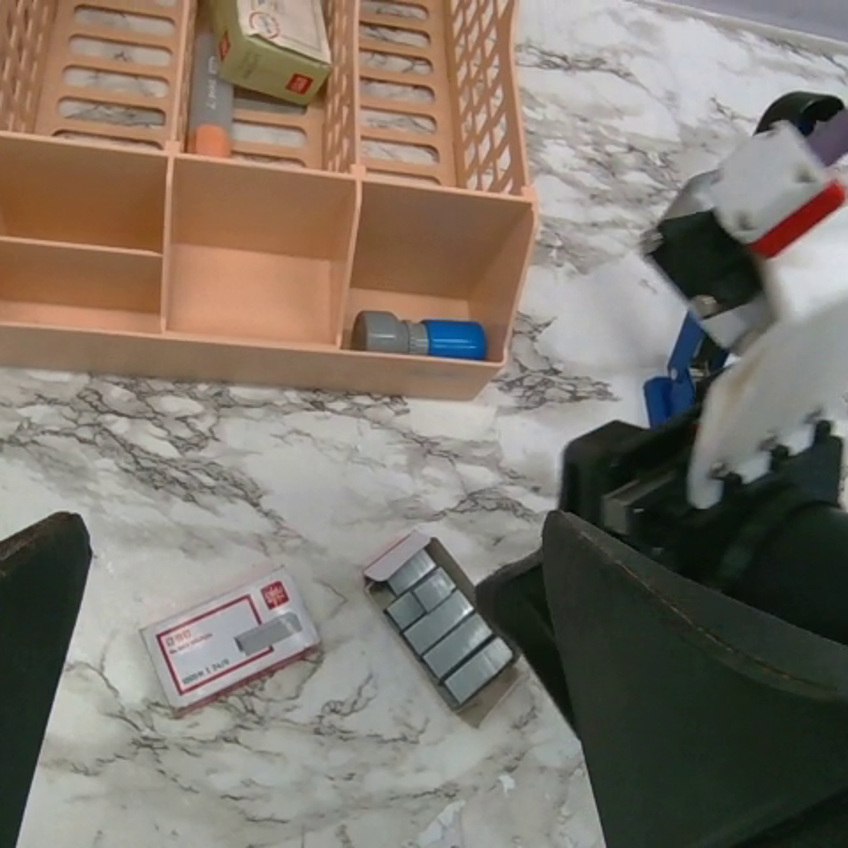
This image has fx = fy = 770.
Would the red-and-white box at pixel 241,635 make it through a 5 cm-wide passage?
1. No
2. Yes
2.

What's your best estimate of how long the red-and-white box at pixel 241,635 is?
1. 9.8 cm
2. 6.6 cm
2.

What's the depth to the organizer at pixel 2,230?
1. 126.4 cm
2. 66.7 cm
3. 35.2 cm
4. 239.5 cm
3.

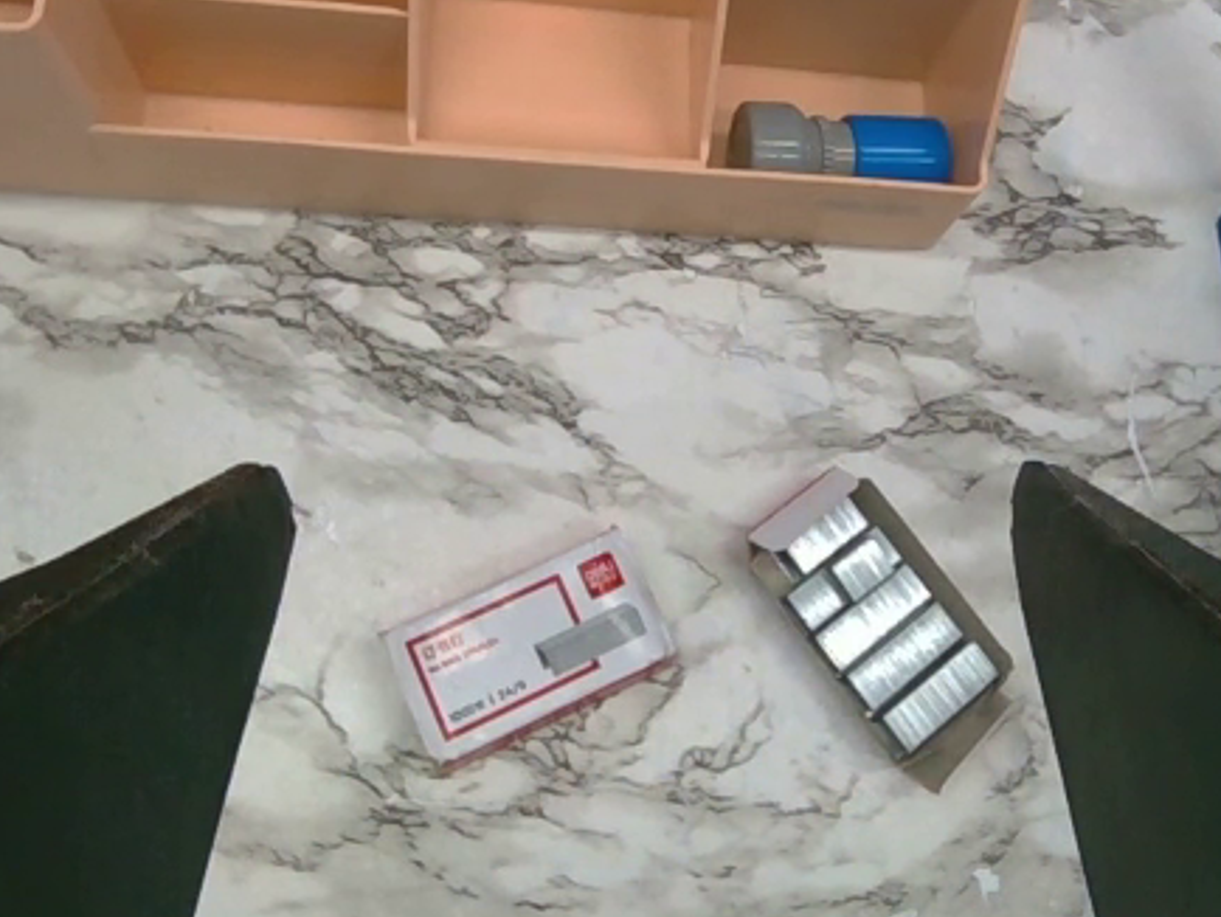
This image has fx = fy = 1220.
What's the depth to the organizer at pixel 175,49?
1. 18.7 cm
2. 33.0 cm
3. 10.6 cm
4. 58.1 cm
2.

